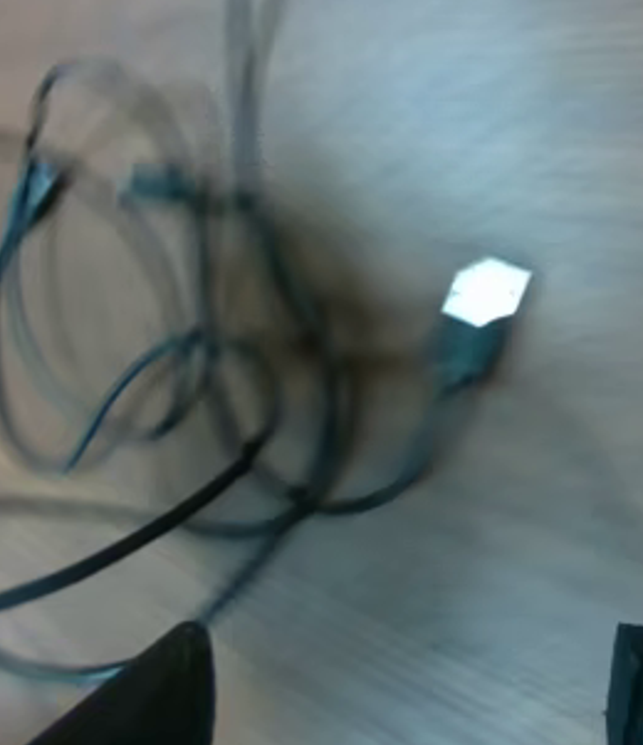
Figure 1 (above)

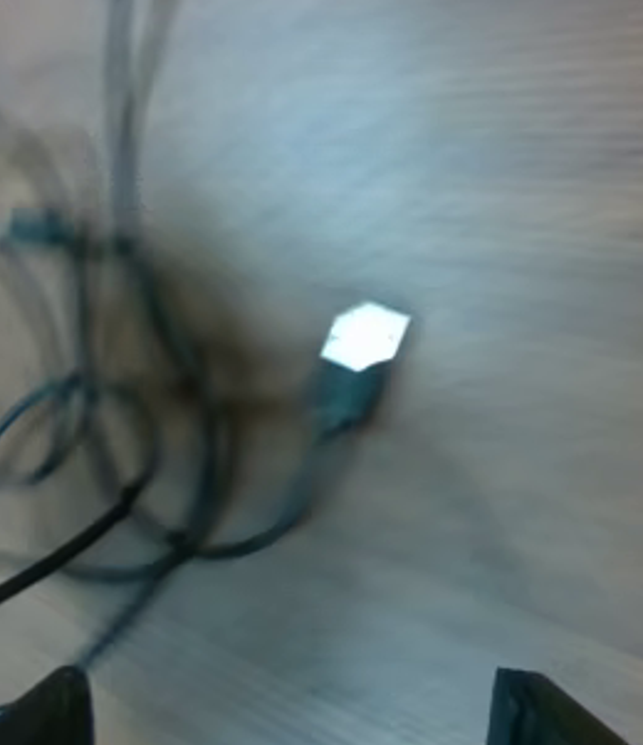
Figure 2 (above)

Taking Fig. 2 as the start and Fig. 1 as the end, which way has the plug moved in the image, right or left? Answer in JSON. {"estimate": "right"}
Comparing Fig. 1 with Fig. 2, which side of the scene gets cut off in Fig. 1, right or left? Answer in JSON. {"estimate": "right"}
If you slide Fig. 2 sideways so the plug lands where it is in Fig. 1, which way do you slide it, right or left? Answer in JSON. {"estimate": "right"}
